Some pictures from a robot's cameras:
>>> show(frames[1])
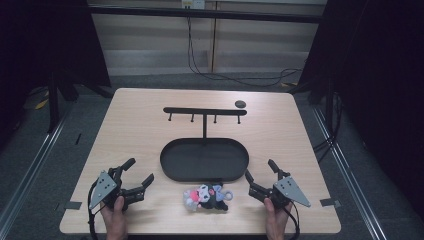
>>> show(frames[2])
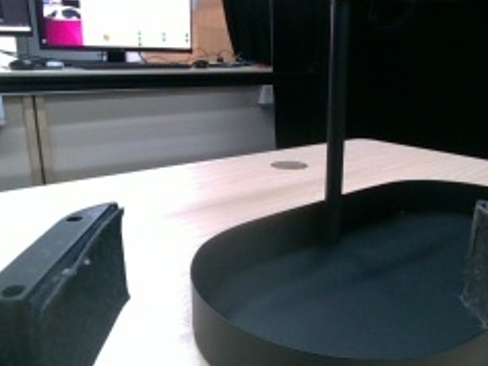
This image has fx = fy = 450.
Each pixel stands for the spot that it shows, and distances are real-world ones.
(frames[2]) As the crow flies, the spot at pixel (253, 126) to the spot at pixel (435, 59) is 75.0 cm.
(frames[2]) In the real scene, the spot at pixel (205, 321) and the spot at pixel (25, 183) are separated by 131.5 cm, point to point.
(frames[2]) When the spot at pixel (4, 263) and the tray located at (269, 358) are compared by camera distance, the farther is the spot at pixel (4, 263).
